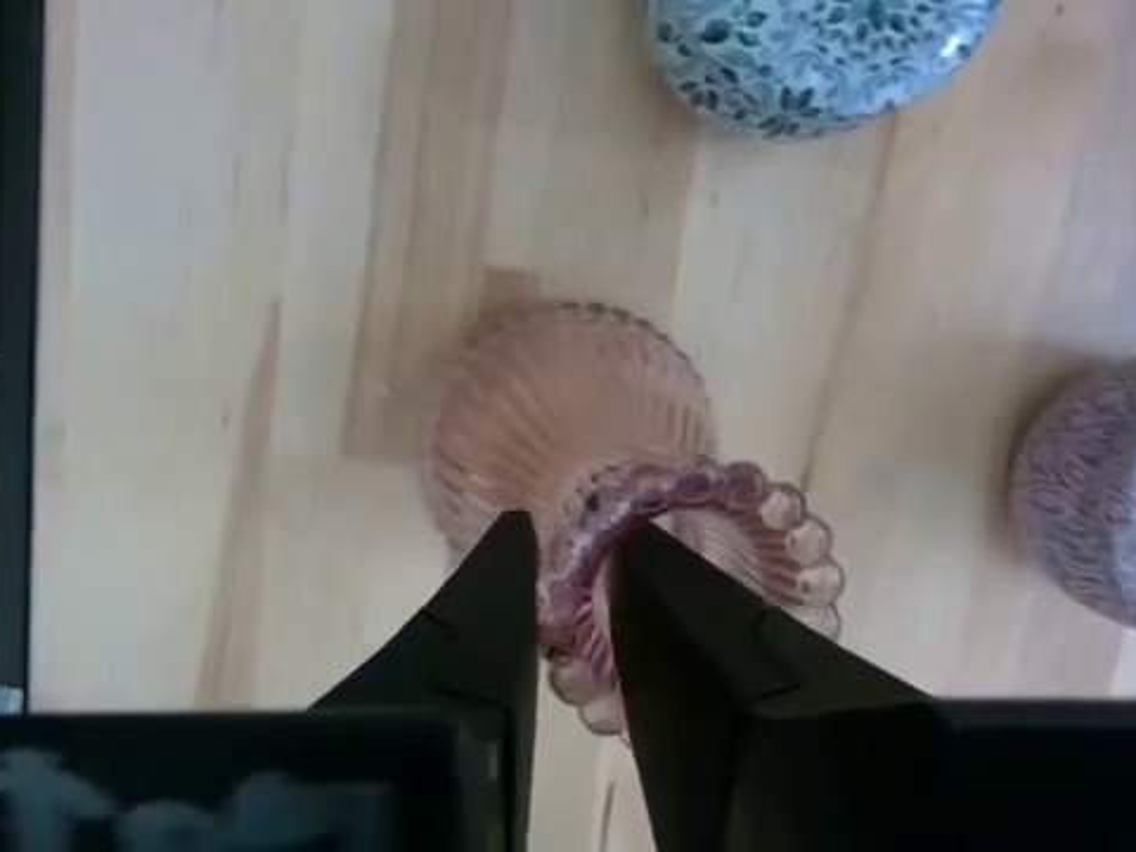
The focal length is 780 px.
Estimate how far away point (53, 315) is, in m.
0.17
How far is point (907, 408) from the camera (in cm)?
18.1
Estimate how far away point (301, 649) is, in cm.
18.3
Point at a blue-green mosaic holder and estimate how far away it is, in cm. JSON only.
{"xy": [817, 48], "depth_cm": 13.9}
